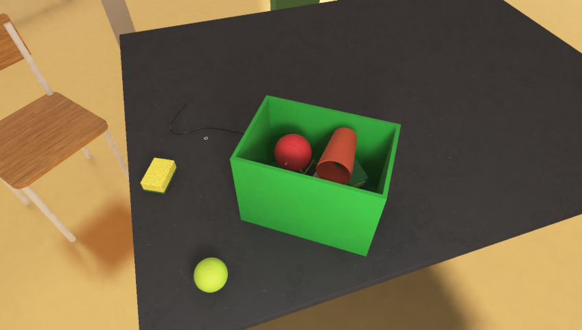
> how far between the spot at pixel (259, 154) and the sponge at (158, 175)
Give it in mm. Just the number.
266
> Need depth of the cup at (340, 154) from the camera. Give it in mm. Just the number.
728
> how far away is the spot at pixel (401, 266) from the camera in this shot
Give it in mm. Just the number.
801
